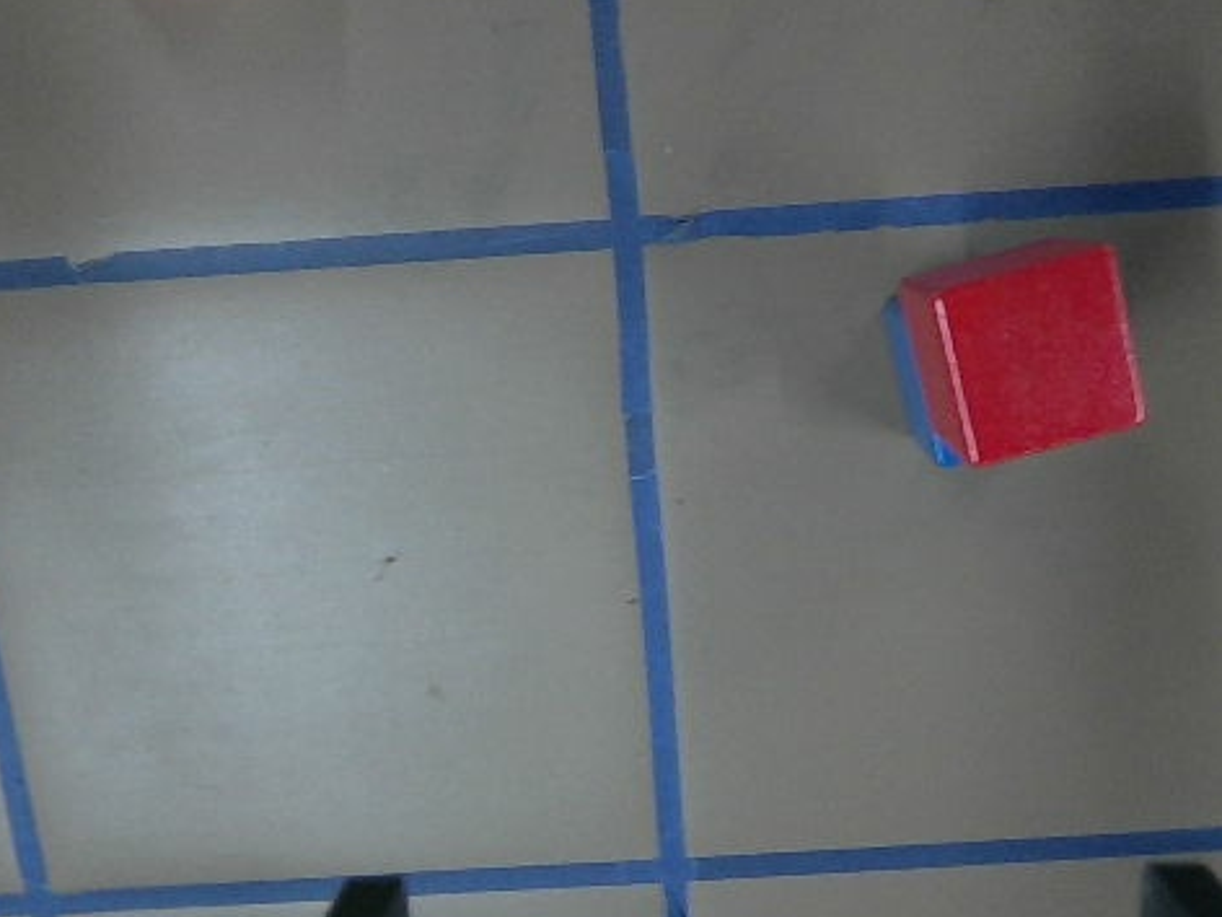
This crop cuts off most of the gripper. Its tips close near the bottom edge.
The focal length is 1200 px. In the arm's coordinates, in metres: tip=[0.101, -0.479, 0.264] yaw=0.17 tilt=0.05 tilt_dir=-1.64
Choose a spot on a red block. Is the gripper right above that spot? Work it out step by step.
Red block: at (1021, 335)
Where the gripper would land: (722, 506)
Gap right in the picture ≈ 0.080 m
Gap up in the picture ≈ 0.063 m
Picture right, in the arm's axes = (cos(yaw), sin(yaw)) = (cos(0.17), sin(0.17)) = (0.986, 0.169)
Picture up, in the arm's axes = (-sin(yaw), cos(yaw)) = (-0.169, 0.986)
Move = gap right · picture right + gap up · picture up = 0.080 · (0.986, 0.169) + 0.063 · (-0.169, 0.986) = (0.068, 0.076) m
Target = tip + move = (0.101, -0.479) + (0.068, 0.076) = (0.169, -0.403) m
Length of the move = √(0.068² + 0.076²) = 0.102 m
Lined up (within 0.02 m)? 0.102 ≥ 0.02, so no
